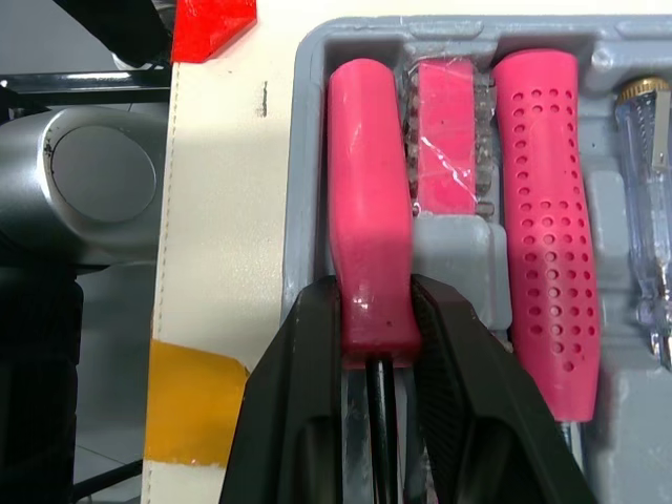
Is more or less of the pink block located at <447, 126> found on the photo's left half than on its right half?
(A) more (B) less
(B) less
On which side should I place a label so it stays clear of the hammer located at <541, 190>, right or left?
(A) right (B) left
(B) left
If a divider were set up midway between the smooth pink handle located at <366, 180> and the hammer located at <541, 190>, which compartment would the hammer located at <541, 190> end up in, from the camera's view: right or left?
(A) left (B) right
(B) right
